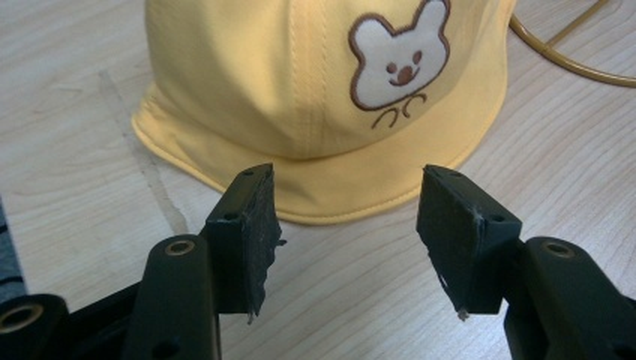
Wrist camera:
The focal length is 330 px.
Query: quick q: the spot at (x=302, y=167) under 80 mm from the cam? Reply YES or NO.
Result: NO.
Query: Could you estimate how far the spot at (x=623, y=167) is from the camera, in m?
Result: 0.184 m.
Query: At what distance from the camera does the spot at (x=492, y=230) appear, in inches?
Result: 2.9 in.
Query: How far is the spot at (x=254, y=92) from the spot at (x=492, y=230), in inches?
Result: 3.7 in.
